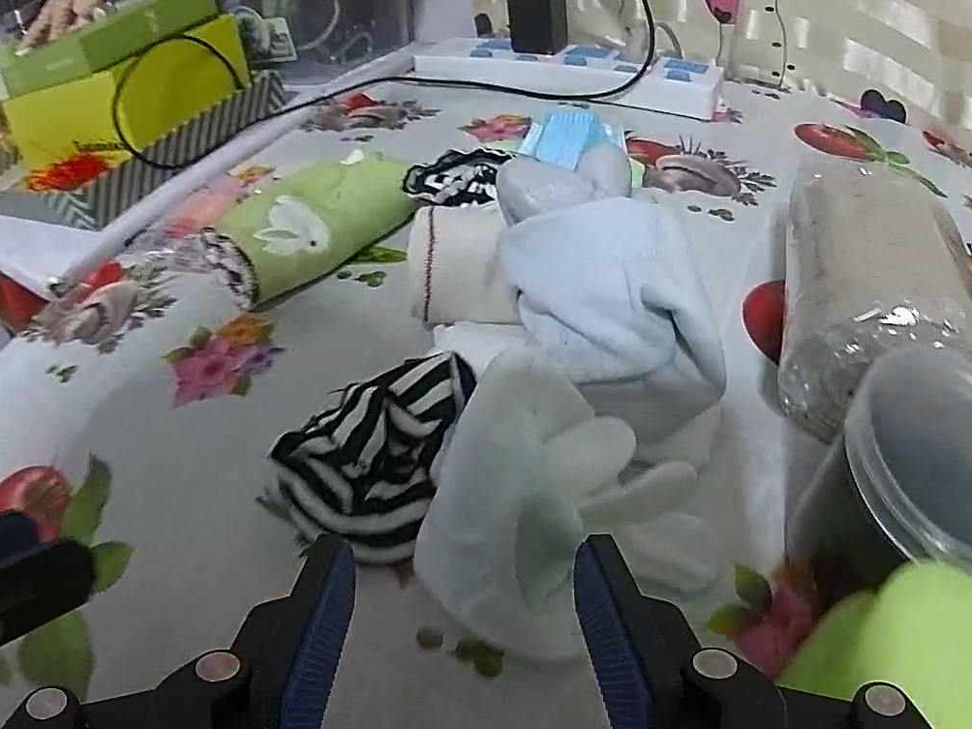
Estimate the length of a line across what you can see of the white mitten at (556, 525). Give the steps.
Real size ≈ 6.4 cm
Edges: (475, 633), (629, 429)
Apparent size = sqrt((629 - 475)^2 + (633 - 429)^2) = 256 px
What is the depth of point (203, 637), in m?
0.162
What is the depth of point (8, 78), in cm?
40.7
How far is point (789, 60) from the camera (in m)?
0.413
